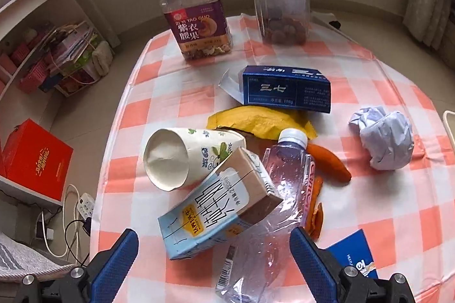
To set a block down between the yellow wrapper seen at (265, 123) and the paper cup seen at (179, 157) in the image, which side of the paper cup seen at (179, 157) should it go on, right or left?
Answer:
right
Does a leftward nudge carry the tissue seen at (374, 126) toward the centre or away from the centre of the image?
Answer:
toward the centre
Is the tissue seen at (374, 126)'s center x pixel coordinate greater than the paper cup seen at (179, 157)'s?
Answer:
yes
